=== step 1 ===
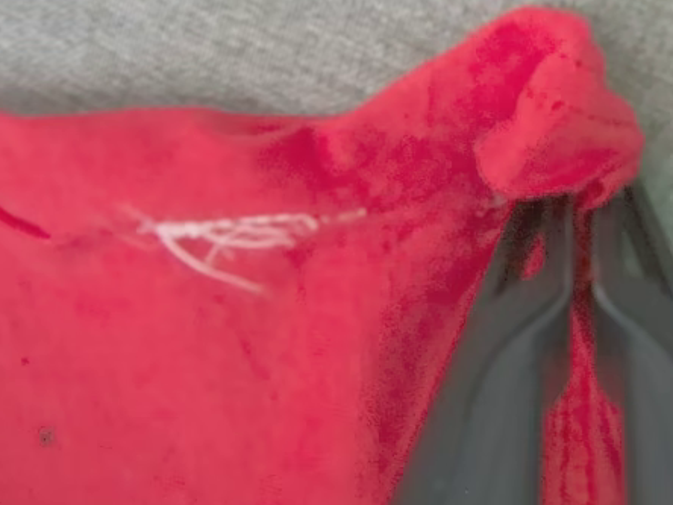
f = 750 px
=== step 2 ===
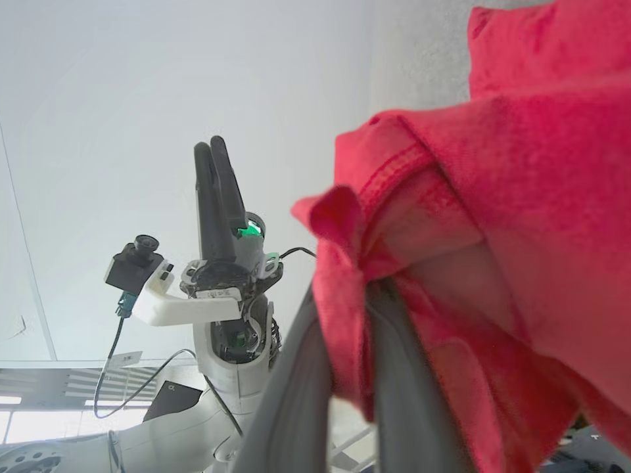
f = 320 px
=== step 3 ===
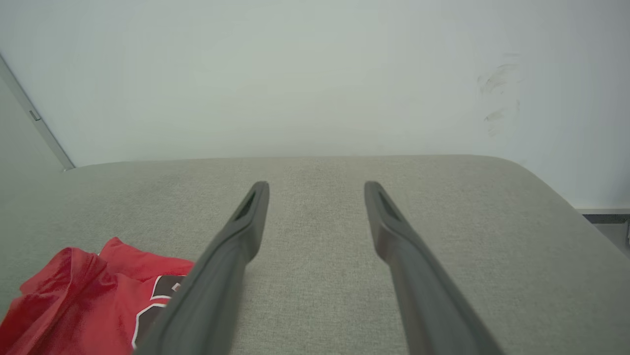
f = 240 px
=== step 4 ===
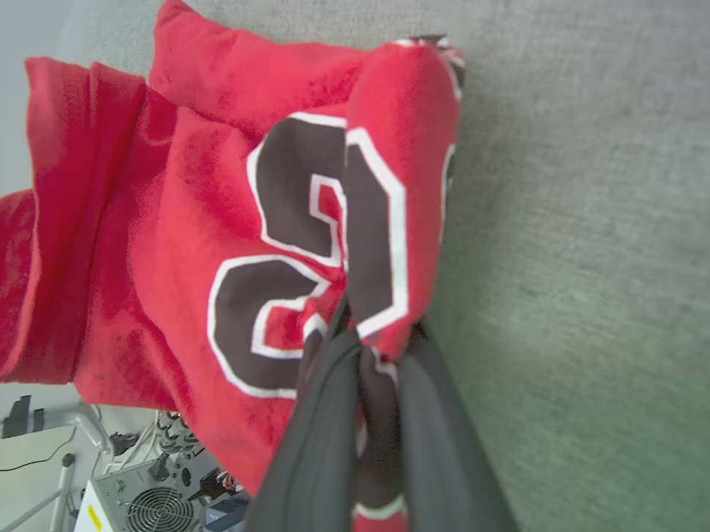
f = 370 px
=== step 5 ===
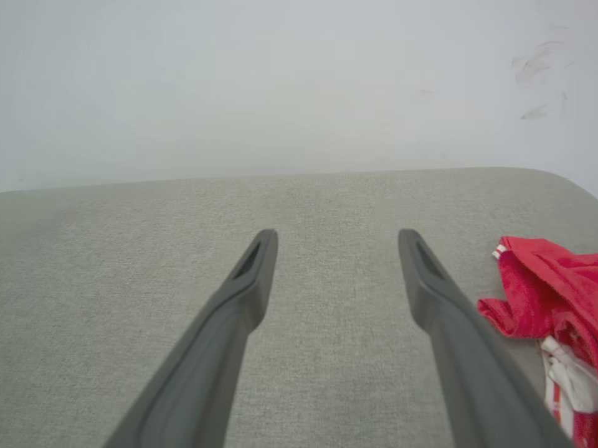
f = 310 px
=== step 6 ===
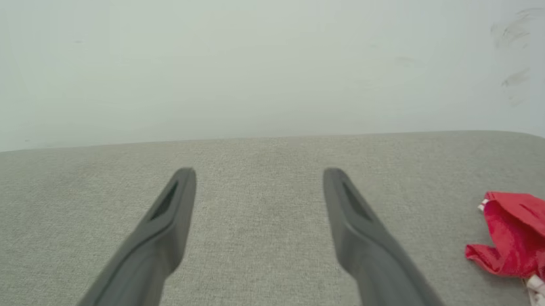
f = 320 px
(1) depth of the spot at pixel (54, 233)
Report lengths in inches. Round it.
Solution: About 13 in.
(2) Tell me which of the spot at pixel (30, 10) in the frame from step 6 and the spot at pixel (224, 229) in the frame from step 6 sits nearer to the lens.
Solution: The spot at pixel (224, 229) in the frame from step 6.
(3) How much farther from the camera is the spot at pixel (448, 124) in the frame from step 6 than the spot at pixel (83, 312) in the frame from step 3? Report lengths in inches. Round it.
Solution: 17 in.
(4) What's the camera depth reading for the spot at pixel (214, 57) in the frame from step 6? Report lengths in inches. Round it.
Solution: About 25 in.
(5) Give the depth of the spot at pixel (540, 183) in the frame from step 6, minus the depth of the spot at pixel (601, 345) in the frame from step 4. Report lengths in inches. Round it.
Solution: 11 in.
